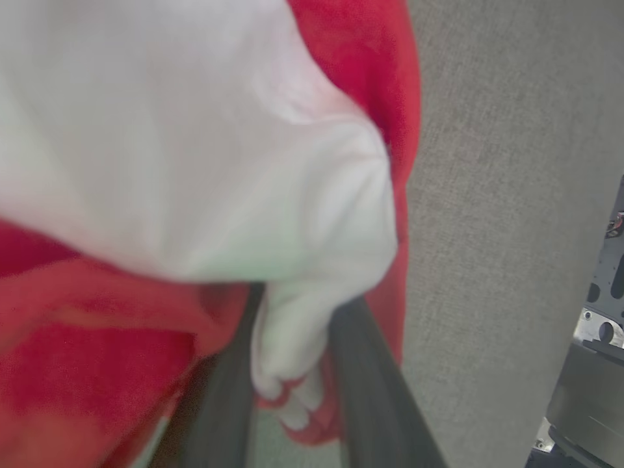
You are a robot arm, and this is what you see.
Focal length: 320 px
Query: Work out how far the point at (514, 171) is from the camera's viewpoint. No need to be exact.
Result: 12 centimetres.
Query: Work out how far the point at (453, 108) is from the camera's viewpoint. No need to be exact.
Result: 12 centimetres.
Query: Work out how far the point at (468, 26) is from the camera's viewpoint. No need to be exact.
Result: 11 centimetres.
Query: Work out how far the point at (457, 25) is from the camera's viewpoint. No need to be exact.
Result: 11 centimetres.
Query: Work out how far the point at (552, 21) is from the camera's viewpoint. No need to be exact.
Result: 12 centimetres.
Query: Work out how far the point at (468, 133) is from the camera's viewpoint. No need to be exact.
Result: 12 centimetres.
